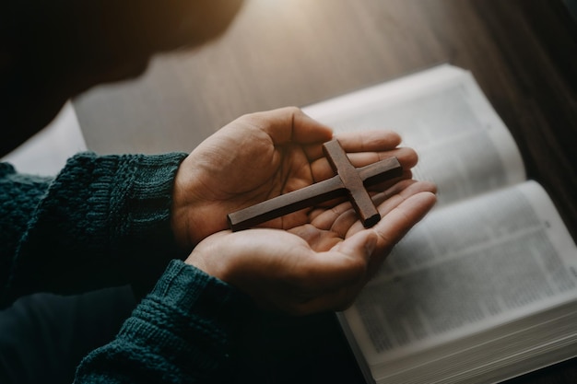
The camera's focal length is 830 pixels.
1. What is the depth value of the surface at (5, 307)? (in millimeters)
573 millimeters
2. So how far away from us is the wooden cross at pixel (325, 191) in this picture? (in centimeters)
55.8 centimeters
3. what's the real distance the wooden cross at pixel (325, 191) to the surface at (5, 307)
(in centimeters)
23.4 centimeters
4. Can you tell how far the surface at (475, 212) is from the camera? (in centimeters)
58.2 centimeters
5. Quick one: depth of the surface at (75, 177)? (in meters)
0.558 meters
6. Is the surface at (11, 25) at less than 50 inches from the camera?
Yep
